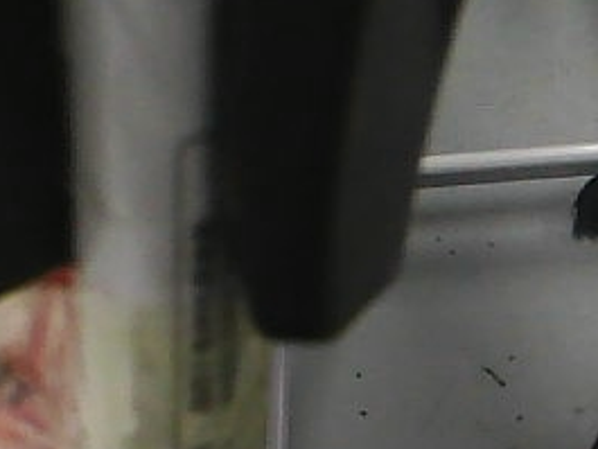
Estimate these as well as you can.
pixel 213,102 z distance from camera - 6.6 centimetres.
farther target (pixel 542,350, pixel 127,5) - Pixel 542,350.
pixel 210,283–pixel 107,34 distance - 1.9 centimetres.
pixel 210,283 camera depth - 7.6 centimetres.
pixel 111,274 depth (from camera) - 7.8 centimetres.
